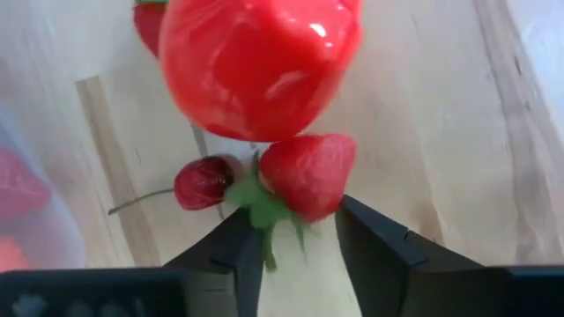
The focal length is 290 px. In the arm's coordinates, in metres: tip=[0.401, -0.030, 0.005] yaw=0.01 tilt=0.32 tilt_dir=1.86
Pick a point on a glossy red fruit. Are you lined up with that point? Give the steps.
Glossy red fruit: at (306, 163)
Where the gripper would land: (308, 206)
Error right in the image ≈ -0.001 m
Error up in the image ≈ 0.017 m
Image right, in the arm's axes = (cos(yaw), sin(yaw)) = (cos(0.01), sin(0.01)) = (1.000, 0.010)
Image up, in the arm's axes = (-sin(yaw), cos(yaw)) = (-0.010, 1.000)
Move = error right · image right + error up · image up = -0.001 · (1.000, 0.010) + 0.017 · (-0.010, 1.000) = (-0.001, 0.017) m
Target = tip + move = (0.401, -0.030) + (-0.001, 0.017) = (0.400, -0.013) m
Distance to move = √((-0.001)² + 0.017²) = 0.017 m
Lined up (within 0.02 m)? 0.017 < 0.02, so yes
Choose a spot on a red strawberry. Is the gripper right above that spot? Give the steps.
Red strawberry: at (150, 14)
Where the gripper would land: (308, 206)
Error right in the image ≈ -0.055 m
Error up in the image ≈ 0.068 m
Image right, in the arm's axes = (cos(yaw), sin(yaw)) = (cos(0.01), sin(0.01)) = (1.000, 0.010)
Image up, in the arm's axes = (-sin(yaw), cos(yaw)) = (-0.010, 1.000)
Move = error right · image right + error up · image up = -0.055 · (1.000, 0.010) + 0.068 · (-0.010, 1.000) = (-0.056, 0.067) m
Target = tip + move = (0.401, -0.030) + (-0.056, 0.067) = (0.345, 0.037) m
Distance to move = √((-0.056)² + 0.067²) = 0.087 m
Lined up (within 0.02 m)? 0.087 ≥ 0.02, so no
